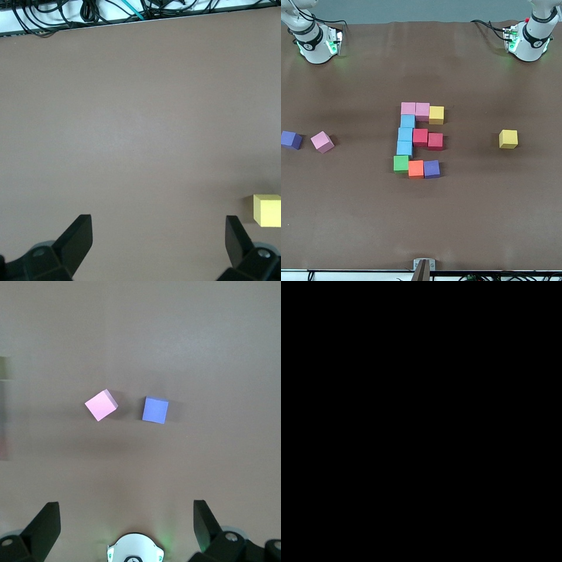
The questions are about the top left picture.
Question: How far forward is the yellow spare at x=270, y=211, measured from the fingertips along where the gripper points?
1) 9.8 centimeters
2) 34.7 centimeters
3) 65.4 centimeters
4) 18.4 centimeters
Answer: 2)

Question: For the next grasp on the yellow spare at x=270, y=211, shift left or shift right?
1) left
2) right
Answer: 2)

